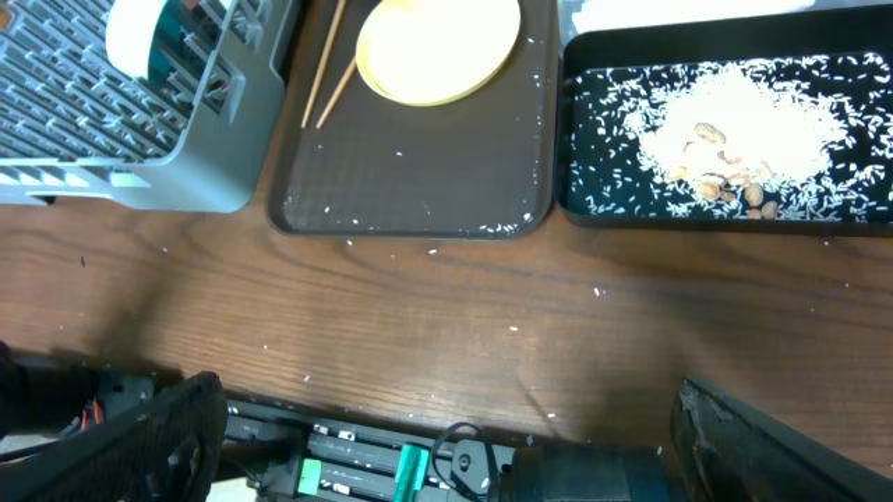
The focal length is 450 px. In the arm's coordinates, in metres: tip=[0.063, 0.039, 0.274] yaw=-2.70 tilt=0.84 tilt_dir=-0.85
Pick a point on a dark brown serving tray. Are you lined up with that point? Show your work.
Dark brown serving tray: pixel (436, 173)
Where the gripper would land if it went straight down: (549, 422)
Offset right in the picture ≈ -0.093 m
Offset up in the picture ≈ 0.230 m
Picture right, in the arm's axes = (cos(yaw), sin(yaw)) = (cos(-2.70), sin(-2.70)) = (-0.904, -0.427)
Picture up, in the arm's axes = (-sin(yaw), cos(yaw)) = (0.427, -0.904)
Move = offset right × picture right + offset up × picture up = -0.093 × (-0.904, -0.427) + 0.230 × (0.427, -0.904) = (0.182, -0.168) m
Target = tip + move = (0.063, 0.039) + (0.182, -0.168) = (0.245, -0.129) m
Length of the move = √(0.182² + (-0.168)²) = 0.248 m
Lined up (within 0.02 m)? 0.248 ≥ 0.02, so no
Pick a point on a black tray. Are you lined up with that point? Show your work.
Black tray: pixel (600, 162)
Where the gripper would land if it went straight down: (549, 422)
Offset right in the picture ≈ 0.061 m
Offset up in the picture ≈ 0.218 m
Picture right, in the arm's axes = (cos(yaw), sin(yaw)) = (cos(-2.70), sin(-2.70)) = (-0.904, -0.427)
Picture up, in the arm's axes = (-sin(yaw), cos(yaw)) = (0.427, -0.904)
Move = offset right × picture right + offset up × picture up = 0.061 × (-0.904, -0.427) + 0.218 × (0.427, -0.904) = (0.038, -0.223) m
Target = tip + move = (0.063, 0.039) + (0.038, -0.223) = (0.101, -0.184) m
Length of the move = √(0.038² + (-0.223)²) = 0.226 m
Lined up (within 0.02 m)? 0.226 ≥ 0.02, so no
